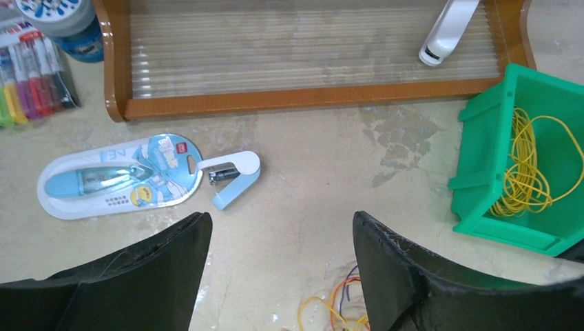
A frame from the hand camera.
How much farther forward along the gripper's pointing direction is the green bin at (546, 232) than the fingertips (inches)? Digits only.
3.5
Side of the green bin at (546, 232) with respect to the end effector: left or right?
right
